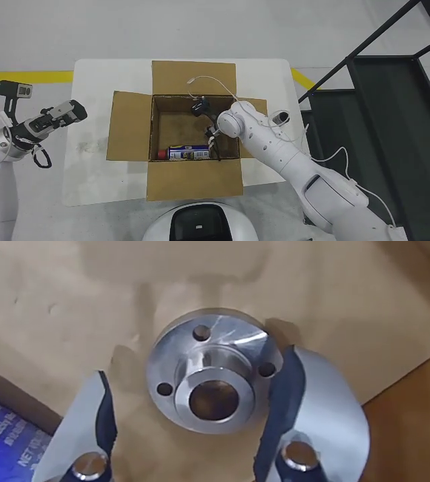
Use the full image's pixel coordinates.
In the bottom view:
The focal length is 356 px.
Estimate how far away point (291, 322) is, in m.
0.14
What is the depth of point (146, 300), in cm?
13.8
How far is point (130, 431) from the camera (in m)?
0.17
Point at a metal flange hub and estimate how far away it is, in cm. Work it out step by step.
Position in the image: (209, 376)
Opposite edges: (185, 429), (236, 311)
Size in pixels = √((236 - 185)² + (429 - 311)²) = 129 px
Actual size ≈ 5.2 cm
Depth = focal length × actual size / size in pixels = 356 × 5.2 / 129 = 14.4 cm
